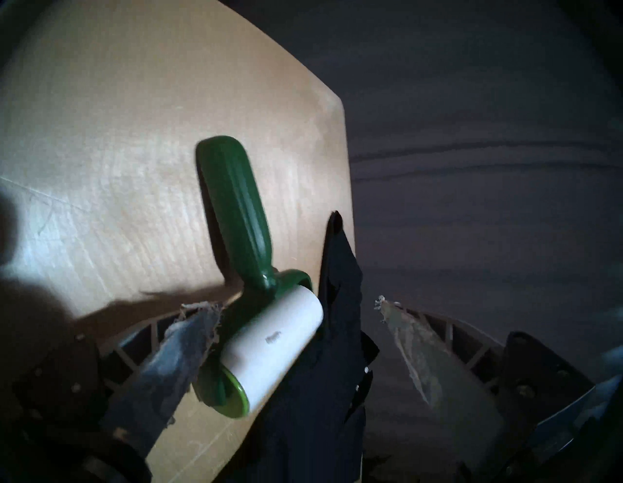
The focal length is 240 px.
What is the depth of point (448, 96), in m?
0.766
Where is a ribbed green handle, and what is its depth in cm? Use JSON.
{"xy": [221, 156], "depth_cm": 13.3}
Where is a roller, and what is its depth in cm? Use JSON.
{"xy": [271, 322], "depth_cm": 14.6}
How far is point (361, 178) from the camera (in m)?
0.978
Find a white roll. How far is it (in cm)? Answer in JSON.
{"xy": [267, 346], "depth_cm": 13.4}
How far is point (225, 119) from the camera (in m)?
0.162
